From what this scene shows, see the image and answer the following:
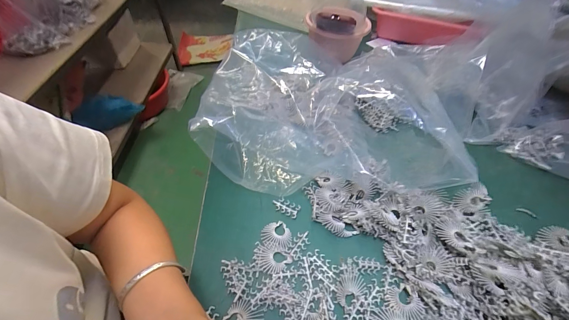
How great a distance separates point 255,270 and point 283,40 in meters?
0.411

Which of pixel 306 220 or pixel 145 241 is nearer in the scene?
pixel 145 241

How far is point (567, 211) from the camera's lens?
407 millimetres

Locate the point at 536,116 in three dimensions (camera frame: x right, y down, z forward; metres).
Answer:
(0.516, -0.089, 0.545)

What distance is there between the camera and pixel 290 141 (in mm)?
463

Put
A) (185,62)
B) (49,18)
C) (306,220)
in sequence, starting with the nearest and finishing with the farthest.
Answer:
(306,220), (49,18), (185,62)

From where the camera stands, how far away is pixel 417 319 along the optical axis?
29.7 cm

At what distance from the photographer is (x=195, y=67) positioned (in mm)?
1750

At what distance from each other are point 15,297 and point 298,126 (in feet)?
1.287

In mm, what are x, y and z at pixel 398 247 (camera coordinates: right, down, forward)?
(143, 110, 335)

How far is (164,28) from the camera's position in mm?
1844

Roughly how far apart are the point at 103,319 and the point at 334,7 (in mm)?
673

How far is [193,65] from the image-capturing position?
1743mm

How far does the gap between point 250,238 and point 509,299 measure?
0.293m

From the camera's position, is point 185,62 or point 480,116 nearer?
point 480,116

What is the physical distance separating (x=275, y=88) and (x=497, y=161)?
0.419 m

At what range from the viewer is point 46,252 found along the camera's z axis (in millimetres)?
201

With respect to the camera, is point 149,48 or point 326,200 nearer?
point 326,200

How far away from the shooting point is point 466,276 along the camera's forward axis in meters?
0.312

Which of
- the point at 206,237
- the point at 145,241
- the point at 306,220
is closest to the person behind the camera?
the point at 145,241

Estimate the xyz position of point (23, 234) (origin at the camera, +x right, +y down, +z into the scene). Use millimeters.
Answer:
(-179, 51, 182)

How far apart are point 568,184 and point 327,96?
1.382 ft

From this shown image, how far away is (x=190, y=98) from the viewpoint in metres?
1.543
